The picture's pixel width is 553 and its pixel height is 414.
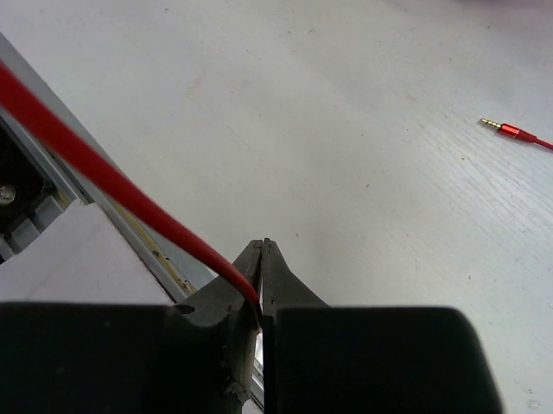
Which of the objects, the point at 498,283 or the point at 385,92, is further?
the point at 385,92

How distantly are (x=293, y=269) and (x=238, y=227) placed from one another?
0.06 m

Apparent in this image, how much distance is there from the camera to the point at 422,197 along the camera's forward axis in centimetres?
25.0

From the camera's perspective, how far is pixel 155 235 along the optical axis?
28.5 centimetres

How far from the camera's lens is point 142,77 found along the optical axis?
1.025ft

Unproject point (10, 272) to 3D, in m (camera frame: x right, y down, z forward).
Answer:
(-0.238, 0.054, 0.300)

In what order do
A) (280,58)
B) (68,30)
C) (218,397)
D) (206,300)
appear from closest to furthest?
(218,397) < (206,300) < (280,58) < (68,30)

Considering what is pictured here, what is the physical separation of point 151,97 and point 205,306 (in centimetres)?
27.9

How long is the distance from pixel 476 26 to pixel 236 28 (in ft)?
0.66

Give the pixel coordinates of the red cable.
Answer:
(104,177)

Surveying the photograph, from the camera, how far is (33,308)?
0.03 meters

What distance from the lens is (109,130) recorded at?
308 millimetres

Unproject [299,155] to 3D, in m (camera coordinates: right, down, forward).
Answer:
(0.018, -0.046, 0.273)

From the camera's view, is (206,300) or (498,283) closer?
(206,300)

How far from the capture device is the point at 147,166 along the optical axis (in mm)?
295

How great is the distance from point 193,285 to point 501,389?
22.7 cm

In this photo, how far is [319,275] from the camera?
0.25 meters

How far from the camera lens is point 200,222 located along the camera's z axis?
27.7 centimetres
